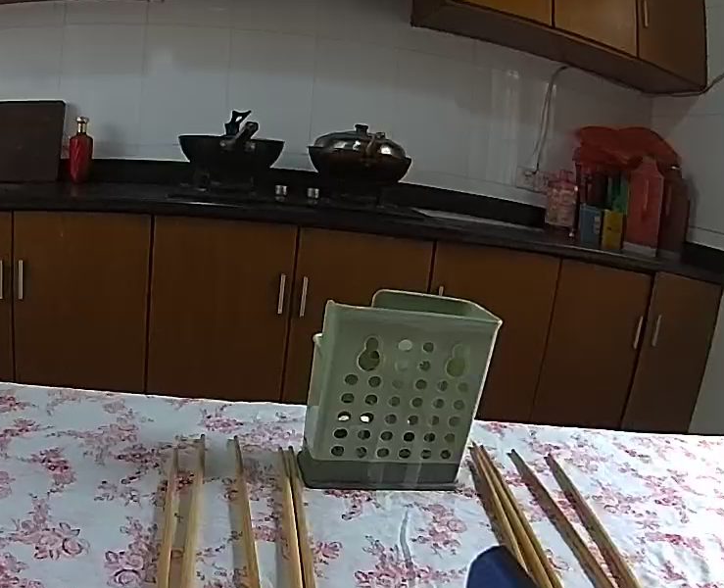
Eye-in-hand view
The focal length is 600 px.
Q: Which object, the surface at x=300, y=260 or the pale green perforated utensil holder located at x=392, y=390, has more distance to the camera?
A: The surface at x=300, y=260
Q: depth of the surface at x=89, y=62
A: ~1.86 metres
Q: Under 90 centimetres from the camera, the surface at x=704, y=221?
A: No
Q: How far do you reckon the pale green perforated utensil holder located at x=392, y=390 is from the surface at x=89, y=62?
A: ~1.92 metres
